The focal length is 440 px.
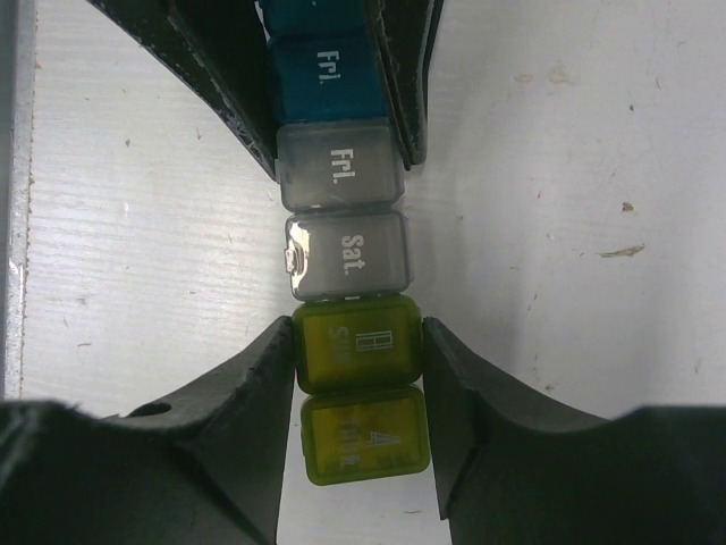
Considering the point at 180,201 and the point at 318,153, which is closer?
the point at 318,153

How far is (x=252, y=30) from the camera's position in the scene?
0.449 ft

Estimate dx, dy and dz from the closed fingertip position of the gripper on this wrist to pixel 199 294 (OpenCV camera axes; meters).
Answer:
(-0.064, -0.010, 0.025)

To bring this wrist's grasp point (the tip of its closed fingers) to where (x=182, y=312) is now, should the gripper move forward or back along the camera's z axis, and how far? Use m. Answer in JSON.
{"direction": "forward", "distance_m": 0.026}

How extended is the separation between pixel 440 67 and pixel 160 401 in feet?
0.472

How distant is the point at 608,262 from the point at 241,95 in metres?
0.139

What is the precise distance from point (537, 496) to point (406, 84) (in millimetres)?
100

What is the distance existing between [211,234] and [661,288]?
171 millimetres

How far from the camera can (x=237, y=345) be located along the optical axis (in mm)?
175

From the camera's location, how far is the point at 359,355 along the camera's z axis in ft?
0.457

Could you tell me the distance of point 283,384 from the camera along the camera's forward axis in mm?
117

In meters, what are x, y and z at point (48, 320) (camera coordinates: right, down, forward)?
(-0.130, 0.019, 0.180)

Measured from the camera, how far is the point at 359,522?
6.93 inches

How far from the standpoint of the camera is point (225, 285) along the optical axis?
0.568ft

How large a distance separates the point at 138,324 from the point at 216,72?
0.109 m

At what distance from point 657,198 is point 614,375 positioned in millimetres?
67

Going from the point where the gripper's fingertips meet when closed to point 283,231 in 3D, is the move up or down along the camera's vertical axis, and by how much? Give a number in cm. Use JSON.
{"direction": "up", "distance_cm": 3.5}

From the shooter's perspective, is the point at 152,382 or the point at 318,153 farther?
the point at 152,382

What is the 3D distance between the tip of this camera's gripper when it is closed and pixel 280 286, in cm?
4.0

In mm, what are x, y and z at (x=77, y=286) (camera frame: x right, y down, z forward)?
(-117, 4, 178)

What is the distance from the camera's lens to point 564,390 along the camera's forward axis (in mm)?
166

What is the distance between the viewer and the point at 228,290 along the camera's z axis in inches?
6.82

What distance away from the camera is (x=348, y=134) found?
0.140 metres

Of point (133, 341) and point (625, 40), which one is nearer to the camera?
point (625, 40)

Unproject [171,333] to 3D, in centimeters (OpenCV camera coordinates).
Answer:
(-7.7, 2.3, 17.6)
